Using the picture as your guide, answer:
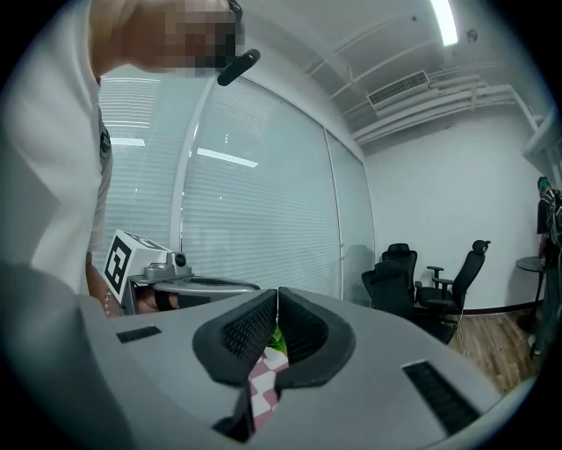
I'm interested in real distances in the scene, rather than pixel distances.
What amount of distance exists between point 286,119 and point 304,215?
0.764m

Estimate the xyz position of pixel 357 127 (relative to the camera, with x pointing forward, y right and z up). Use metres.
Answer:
(1.931, 1.392, 1.724)

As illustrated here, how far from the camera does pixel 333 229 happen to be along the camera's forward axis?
1.050 m

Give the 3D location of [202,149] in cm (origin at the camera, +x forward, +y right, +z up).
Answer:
(51.0, -36.0, 33.0)

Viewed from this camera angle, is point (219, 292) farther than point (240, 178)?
No

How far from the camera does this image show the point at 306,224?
2.804 feet

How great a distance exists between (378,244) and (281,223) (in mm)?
2024

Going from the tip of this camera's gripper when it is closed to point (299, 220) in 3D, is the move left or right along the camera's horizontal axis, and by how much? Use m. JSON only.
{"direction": "right", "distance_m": 0.122}

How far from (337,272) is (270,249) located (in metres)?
0.703

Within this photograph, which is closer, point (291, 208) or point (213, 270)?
point (213, 270)

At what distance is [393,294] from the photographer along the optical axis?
3.215ft

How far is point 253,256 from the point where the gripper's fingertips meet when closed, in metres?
0.528

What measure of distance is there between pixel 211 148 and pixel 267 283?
28.02 inches

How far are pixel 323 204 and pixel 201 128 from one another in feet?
3.043

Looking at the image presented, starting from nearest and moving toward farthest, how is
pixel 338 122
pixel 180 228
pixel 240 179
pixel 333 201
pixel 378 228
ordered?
pixel 180 228 → pixel 240 179 → pixel 333 201 → pixel 338 122 → pixel 378 228

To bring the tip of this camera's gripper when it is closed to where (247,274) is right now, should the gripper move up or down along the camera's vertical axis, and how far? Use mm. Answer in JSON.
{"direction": "down", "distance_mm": 186}

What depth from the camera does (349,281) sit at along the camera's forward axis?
1158mm

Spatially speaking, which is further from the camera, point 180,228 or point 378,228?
point 378,228

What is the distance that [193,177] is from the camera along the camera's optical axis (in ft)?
1.582

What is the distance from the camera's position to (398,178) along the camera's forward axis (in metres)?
1.688

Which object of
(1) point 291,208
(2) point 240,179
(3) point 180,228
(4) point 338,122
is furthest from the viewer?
(4) point 338,122

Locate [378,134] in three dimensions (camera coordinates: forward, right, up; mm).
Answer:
(1597, 1543, 1400)

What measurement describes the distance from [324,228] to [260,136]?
2.506ft

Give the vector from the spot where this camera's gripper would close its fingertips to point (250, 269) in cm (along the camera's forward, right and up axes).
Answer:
(48.5, -13.6, -16.6)

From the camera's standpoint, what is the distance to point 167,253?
14.7 centimetres

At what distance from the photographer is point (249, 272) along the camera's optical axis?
58.7 cm

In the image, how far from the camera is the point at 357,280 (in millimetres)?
1292
